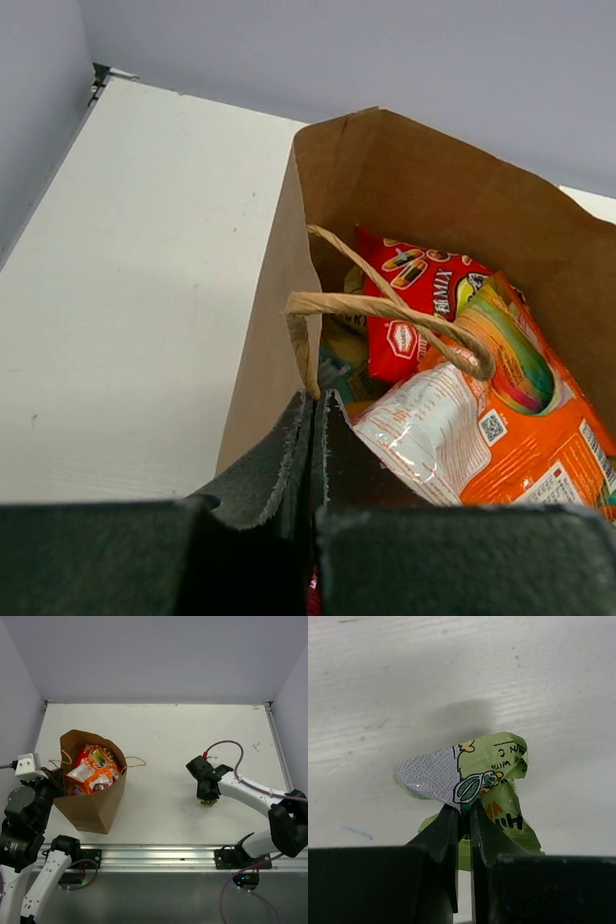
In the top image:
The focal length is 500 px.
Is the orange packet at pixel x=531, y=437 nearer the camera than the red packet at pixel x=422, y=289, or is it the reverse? orange packet
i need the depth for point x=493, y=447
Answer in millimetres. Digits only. 199
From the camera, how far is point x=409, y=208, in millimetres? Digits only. 266
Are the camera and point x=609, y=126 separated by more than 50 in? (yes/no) no
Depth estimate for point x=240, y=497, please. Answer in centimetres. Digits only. 7.6
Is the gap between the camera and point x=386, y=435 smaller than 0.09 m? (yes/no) no
